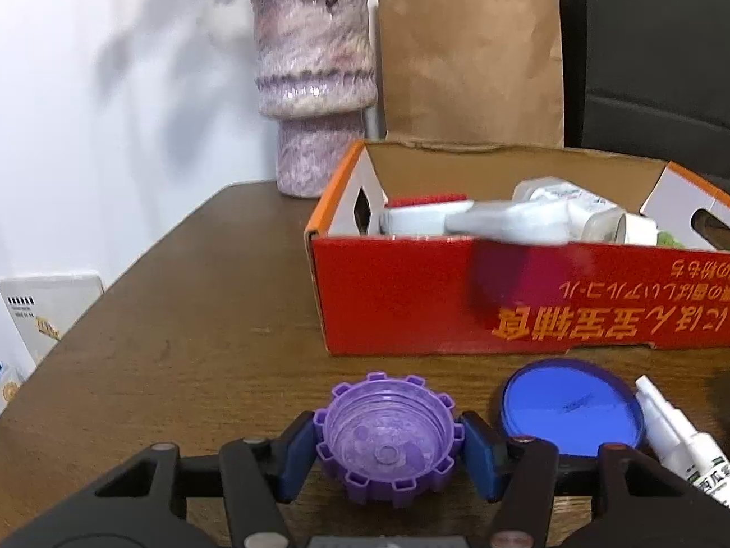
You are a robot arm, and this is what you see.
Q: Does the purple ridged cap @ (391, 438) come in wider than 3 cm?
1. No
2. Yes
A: 2
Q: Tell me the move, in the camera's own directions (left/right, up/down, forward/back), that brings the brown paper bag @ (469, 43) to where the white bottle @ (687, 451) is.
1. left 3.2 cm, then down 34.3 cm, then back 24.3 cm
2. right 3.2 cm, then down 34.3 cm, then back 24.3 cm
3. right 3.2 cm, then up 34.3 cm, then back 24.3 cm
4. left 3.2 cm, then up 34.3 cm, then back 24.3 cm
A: 2
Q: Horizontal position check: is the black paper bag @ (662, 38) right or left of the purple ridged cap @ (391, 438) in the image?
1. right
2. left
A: 1
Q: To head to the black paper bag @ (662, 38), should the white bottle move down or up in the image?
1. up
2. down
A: 1
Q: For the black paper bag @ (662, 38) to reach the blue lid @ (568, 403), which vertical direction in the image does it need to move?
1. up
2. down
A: 2
